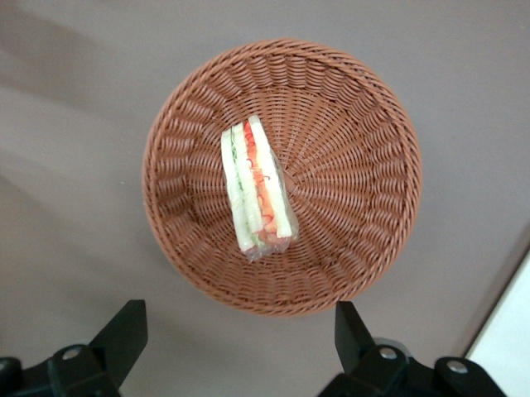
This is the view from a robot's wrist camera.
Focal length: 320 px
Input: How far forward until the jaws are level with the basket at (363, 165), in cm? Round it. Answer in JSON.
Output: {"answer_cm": 22}
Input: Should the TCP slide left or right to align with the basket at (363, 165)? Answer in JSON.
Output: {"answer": "right"}
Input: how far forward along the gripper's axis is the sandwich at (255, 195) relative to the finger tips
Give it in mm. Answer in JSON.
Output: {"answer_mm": 129}
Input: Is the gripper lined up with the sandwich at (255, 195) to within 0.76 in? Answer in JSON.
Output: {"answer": false}
